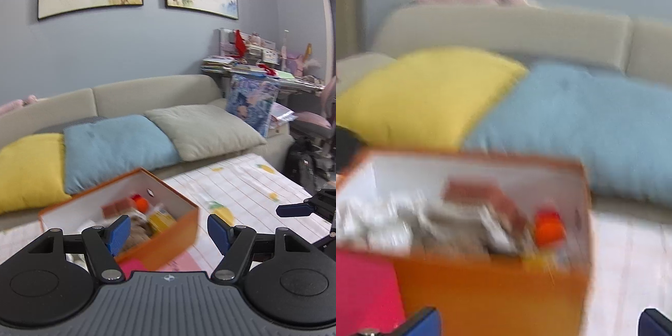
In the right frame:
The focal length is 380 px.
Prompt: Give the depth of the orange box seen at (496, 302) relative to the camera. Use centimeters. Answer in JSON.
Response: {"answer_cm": 32.2}

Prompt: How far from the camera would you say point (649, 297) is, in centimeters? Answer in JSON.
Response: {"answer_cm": 41.8}

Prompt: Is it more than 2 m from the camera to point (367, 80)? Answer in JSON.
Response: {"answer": false}

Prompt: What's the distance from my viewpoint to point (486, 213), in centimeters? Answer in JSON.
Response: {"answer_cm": 37.8}

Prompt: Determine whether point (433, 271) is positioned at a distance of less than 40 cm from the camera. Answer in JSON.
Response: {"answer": true}

